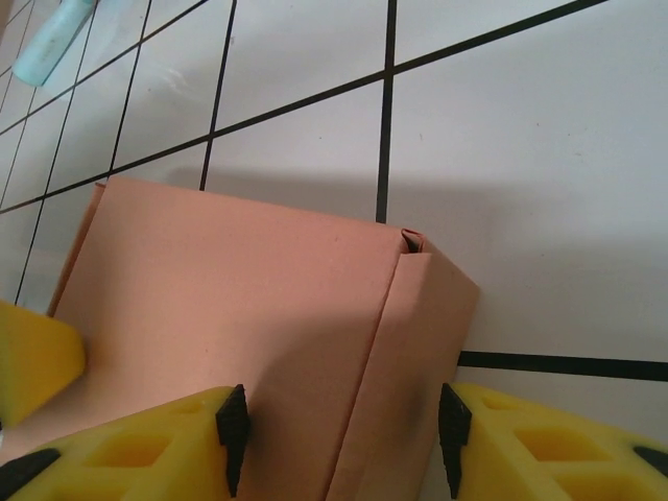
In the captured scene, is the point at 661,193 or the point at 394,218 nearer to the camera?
the point at 661,193

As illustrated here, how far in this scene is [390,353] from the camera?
83 mm

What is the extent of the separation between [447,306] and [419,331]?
0.013 m

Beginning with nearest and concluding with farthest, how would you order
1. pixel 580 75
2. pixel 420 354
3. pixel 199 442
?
pixel 199 442
pixel 420 354
pixel 580 75

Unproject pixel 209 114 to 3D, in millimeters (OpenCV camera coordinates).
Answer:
(-64, -73, 213)

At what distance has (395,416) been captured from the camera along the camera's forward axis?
3.40 inches

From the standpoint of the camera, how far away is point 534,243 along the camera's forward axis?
0.352 ft

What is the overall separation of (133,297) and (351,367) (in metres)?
0.089

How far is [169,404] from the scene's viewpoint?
8.0 centimetres

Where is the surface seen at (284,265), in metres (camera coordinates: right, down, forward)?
(-0.012, 0.003, 0.103)

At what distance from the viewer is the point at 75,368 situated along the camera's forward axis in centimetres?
13.4

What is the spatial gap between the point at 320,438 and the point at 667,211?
0.303 ft

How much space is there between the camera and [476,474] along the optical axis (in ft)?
0.233

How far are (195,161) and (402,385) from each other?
16.6 cm

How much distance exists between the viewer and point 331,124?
6.31 inches

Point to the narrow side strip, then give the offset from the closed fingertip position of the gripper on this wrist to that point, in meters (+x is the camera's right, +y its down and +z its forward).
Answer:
(412,344), offset (0.014, -0.016, -0.007)

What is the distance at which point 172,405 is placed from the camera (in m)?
0.079

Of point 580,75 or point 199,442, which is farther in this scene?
point 580,75
